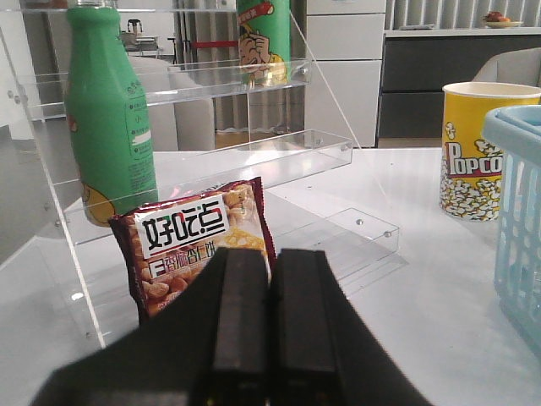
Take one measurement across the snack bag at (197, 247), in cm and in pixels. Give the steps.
Physical size ≈ 13.2 cm
Edge pixels: (128, 268), (266, 227)
Apparent size = √((266 − 128)² + (268 − 227)²) = 144 px
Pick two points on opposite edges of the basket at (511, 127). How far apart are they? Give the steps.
Physical size ≈ 19.7 cm
Edge pixels: (511, 106), (511, 320)
Apparent size = 320 − 106 = 214 px
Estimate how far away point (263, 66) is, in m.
0.50
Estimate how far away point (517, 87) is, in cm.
57.4
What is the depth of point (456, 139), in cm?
55.8
